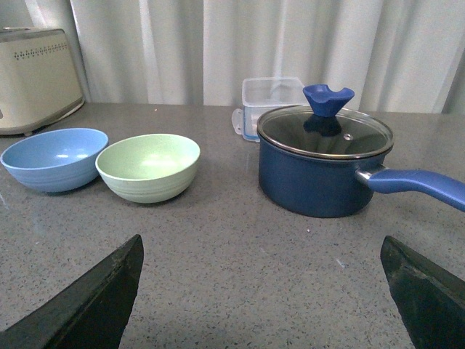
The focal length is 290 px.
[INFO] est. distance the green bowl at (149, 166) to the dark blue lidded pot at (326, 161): 0.260 m
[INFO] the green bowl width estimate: 0.123 m
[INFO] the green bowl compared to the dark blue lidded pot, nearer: the dark blue lidded pot
